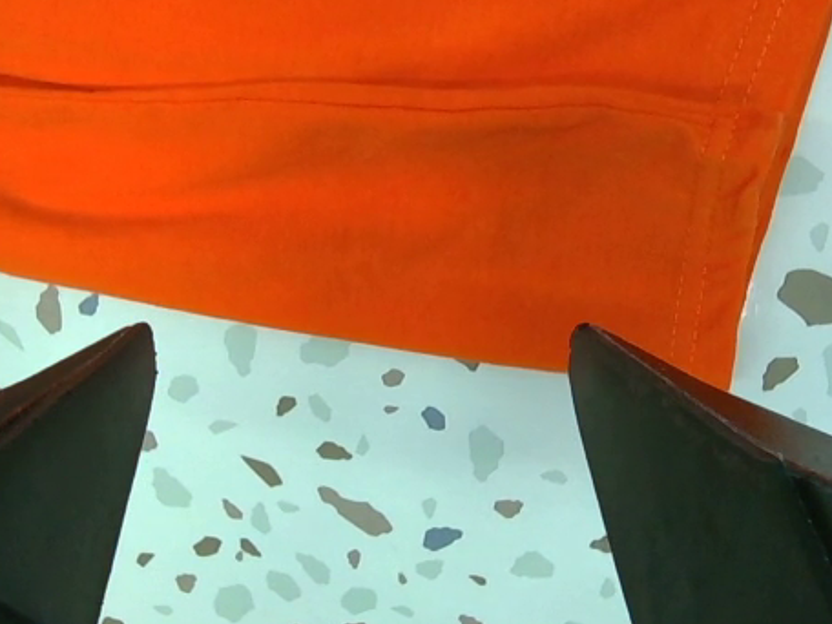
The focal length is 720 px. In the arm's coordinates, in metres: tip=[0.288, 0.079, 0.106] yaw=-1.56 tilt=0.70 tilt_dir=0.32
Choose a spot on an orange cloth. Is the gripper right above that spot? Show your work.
Orange cloth: at (435, 79)
Where the gripper would land: (432, 250)
Offset right in the image ≈ 0.000 m
Offset up in the image ≈ 0.055 m
Image right, in the arm's axes = (cos(yaw), sin(yaw)) = (cos(-1.56), sin(-1.56)) = (0.011, -1.000)
Image up, in the arm's axes = (-sin(yaw), cos(yaw)) = (1.000, 0.011)
Move = offset right × image right + offset up × image up = 0.000 × (0.011, -1.000) + 0.055 × (1.000, 0.011) = (0.055, 0.001) m
Target = tip + move = (0.288, 0.079) + (0.055, 0.001) = (0.343, 0.080) m
Distance to move = √(0.055² + 0.001²) = 0.055 m
Lined up (within 0.02 m)? 0.055 ≥ 0.02, so no
